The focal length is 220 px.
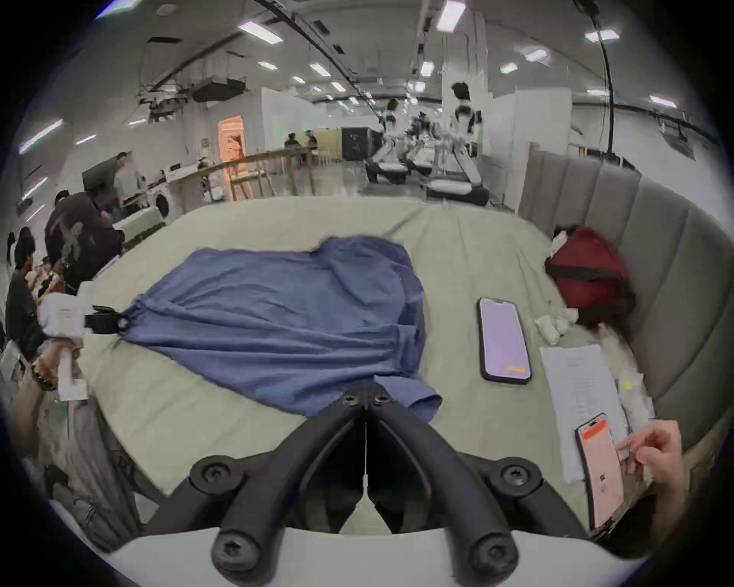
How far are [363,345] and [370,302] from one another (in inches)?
3.31

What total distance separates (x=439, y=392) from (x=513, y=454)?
0.399 feet

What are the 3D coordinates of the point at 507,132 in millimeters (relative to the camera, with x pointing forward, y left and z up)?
(2021, -1947, 2234)

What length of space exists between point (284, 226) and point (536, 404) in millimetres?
764

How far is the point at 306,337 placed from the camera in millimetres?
293

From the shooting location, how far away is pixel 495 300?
0.36m

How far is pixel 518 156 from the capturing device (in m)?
1.97

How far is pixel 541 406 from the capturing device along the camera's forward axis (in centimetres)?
19.7

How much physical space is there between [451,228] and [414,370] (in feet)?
1.75

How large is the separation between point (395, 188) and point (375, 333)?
11.143 feet

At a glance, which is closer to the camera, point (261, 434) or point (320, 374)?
point (261, 434)

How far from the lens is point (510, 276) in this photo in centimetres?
42.6

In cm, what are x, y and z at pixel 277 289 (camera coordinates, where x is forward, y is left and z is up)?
(38.0, 16.5, 0.7)

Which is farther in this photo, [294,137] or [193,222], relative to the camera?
[294,137]

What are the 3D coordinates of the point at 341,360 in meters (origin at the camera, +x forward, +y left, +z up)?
(0.264, 0.033, -0.085)

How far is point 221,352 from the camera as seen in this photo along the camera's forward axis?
0.26 meters

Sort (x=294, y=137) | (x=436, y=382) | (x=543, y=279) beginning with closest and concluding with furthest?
(x=436, y=382) → (x=543, y=279) → (x=294, y=137)

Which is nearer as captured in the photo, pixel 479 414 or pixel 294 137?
pixel 479 414

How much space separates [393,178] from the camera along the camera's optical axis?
3.31m

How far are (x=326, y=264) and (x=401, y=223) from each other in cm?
34.7

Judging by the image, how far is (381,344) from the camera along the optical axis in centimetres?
28.0

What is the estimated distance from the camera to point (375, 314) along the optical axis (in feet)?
1.07

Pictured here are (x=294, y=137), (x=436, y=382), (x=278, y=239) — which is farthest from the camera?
(x=294, y=137)
